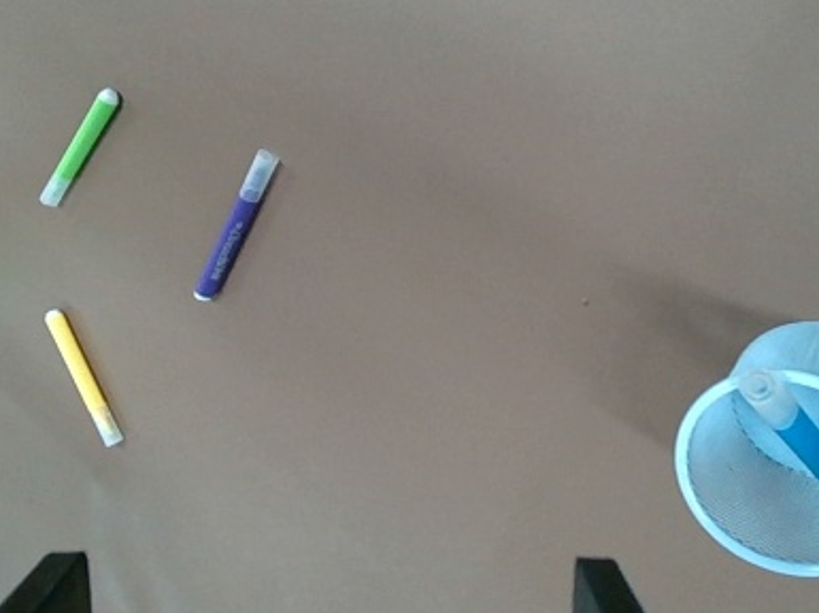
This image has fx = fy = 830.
(1) Relative to the gripper, where exactly is the purple pen @ column 241, row 222: left/right, above/below, ahead/behind in inches?
Solution: About 3.7 in left, 1.9 in up and 17.1 in forward.
